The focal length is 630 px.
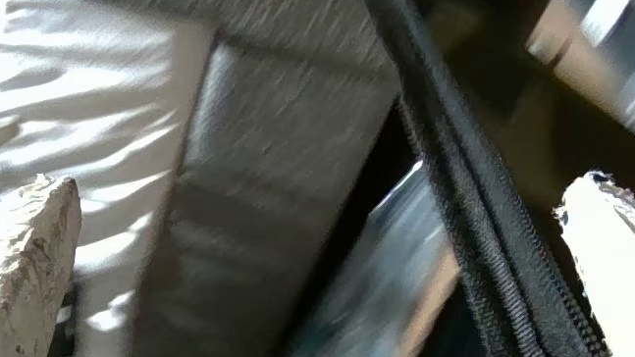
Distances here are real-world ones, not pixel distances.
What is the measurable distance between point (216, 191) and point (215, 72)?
149 mm

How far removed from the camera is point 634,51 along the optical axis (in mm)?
579

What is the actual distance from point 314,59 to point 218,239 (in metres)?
0.257

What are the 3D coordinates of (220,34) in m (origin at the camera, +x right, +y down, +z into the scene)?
(-0.104, -0.151, 0.684)

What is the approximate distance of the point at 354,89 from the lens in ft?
2.407

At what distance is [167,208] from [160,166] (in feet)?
0.188

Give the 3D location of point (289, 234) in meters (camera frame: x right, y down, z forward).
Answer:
(-0.037, 0.074, 0.814)

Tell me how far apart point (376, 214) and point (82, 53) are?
0.394m

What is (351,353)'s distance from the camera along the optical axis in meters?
0.787

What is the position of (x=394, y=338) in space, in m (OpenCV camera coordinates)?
(0.095, 0.201, 0.788)

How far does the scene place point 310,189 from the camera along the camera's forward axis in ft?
2.581

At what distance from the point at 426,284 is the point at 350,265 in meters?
0.108

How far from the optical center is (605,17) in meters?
0.621

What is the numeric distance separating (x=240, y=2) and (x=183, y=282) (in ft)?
1.232

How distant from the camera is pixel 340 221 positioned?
2.681ft

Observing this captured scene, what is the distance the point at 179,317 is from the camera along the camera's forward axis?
85.0 cm

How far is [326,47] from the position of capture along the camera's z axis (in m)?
0.676

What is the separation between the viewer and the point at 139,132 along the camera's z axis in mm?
716
